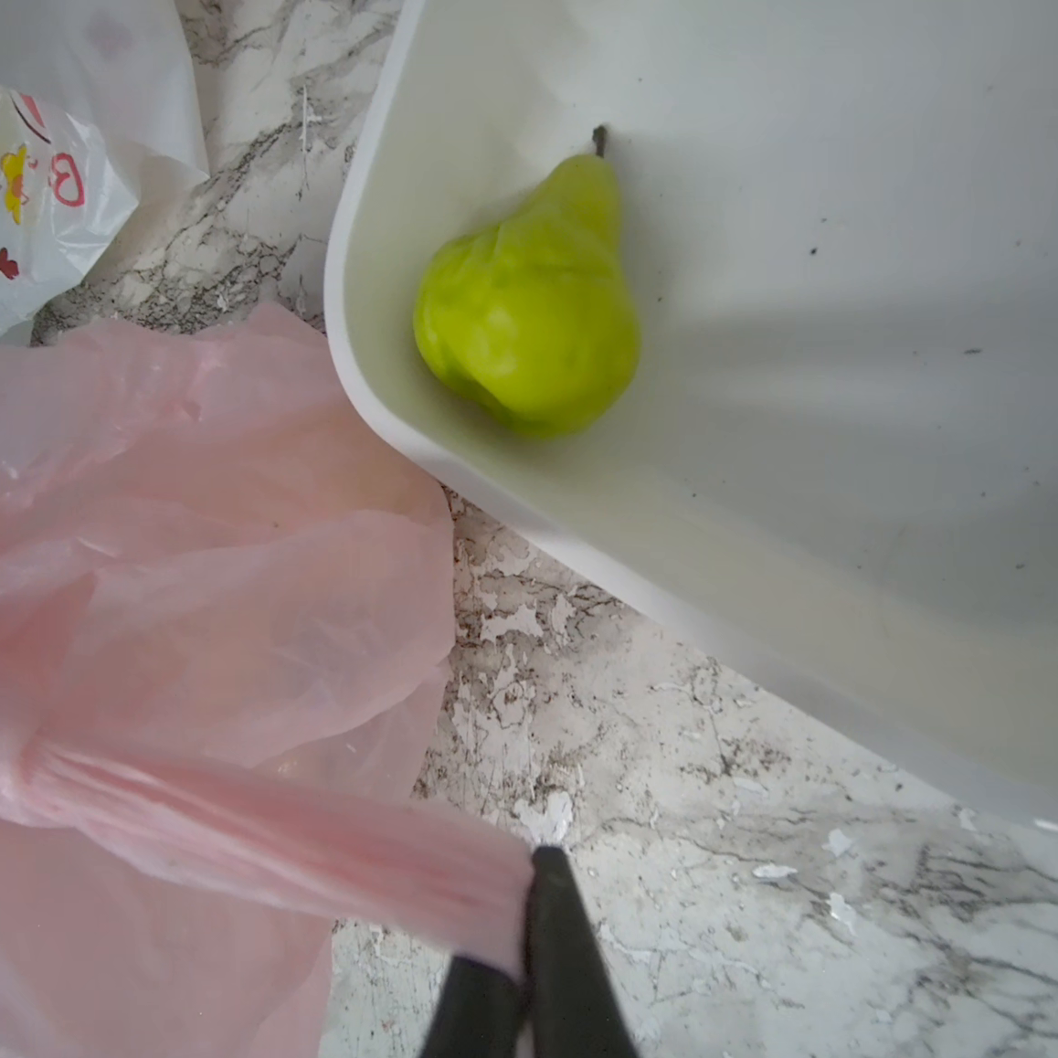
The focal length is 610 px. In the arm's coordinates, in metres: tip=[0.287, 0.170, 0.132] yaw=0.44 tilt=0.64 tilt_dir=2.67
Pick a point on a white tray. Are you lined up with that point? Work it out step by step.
White tray: pixel (981, 462)
Spot straight below the gripper: (667, 710)
Offset right in the image ~ 0.088 m
Offset up in the image ~ 0.075 m
Image right, in the arm's axes = (cos(yaw), sin(yaw)) = (cos(0.44), sin(0.44)) = (0.905, 0.426)
Image up, in the arm's axes = (-sin(yaw), cos(yaw)) = (-0.426, 0.905)
Move = offset right * image right + offset up * image up = 0.088 * (0.905, 0.426) + 0.075 * (-0.426, 0.905) = (0.048, 0.105) m
New position = tip + move = (0.287, 0.170) + (0.048, 0.105) = (0.335, 0.275) m
Length of the move = sqrt(0.048**2 + 0.105**2) = 0.115 m
Lined up (within 0.02 m)? 0.115 >= 0.02, so no
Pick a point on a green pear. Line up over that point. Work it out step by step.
Green pear: pixel (524, 318)
Spot straight below the gripper: (667, 710)
Offset right in the image ~ -0.026 m
Offset up in the image ~ 0.109 m
Image right, in the arm's axes = (cos(yaw), sin(yaw)) = (cos(0.44), sin(0.44)) = (0.905, 0.426)
Image up, in the arm's axes = (-sin(yaw), cos(yaw)) = (-0.426, 0.905)
Move = offset right * image right + offset up * image up = -0.026 * (0.905, 0.426) + 0.109 * (-0.426, 0.905) = (-0.070, 0.088) m
New position = tip + move = (0.287, 0.170) + (-0.070, 0.088) = (0.217, 0.258) m
Length of the move = sqrt((-0.070)**2 + 0.088**2) = 0.112 m
Lined up already (within 0.02 m)? 0.112 >= 0.02, so no
